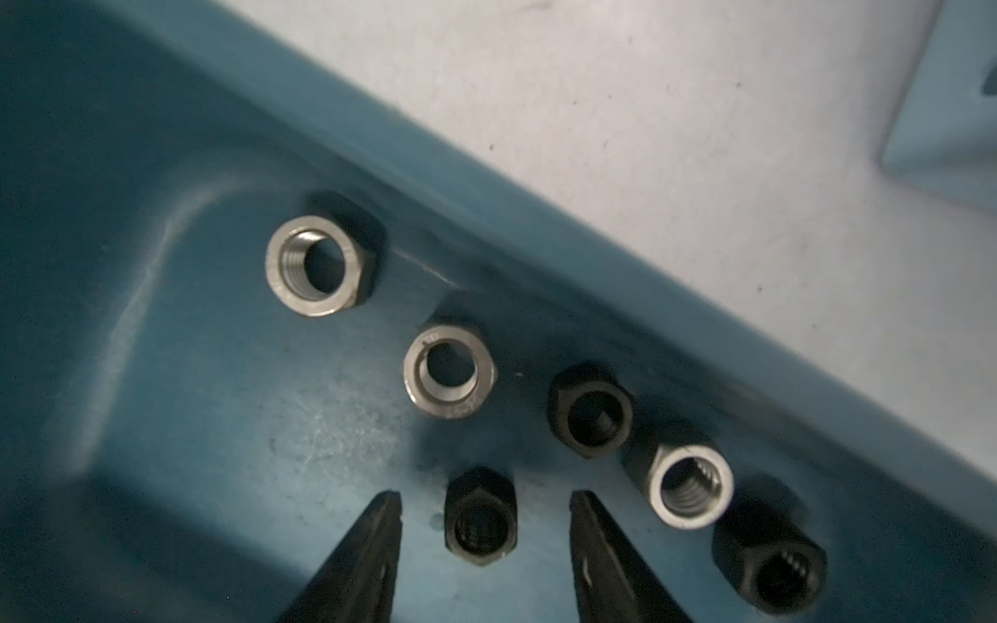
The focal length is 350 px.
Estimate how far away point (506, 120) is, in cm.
9.4
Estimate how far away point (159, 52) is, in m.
0.091
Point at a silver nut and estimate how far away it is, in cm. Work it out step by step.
Location: (680, 472)
Edges: (648, 499), (717, 451)
Span in pixels = √((717 − 648)² + (499 − 451)²) = 84 px
Actual span ≈ 2.2 cm
Depth = focal length × actual span ÷ span in pixels = 350 × 2.2 ÷ 84 = 9.2 cm
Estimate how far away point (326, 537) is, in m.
0.111
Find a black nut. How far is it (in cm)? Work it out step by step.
Location: (479, 511)
Edges: (444, 518), (516, 514)
Span in pixels = √((516 − 444)² + (518 − 514)²) = 72 px
Actual span ≈ 2.0 cm
Depth = focal length × actual span ÷ span in pixels = 350 × 2.0 ÷ 72 = 9.7 cm
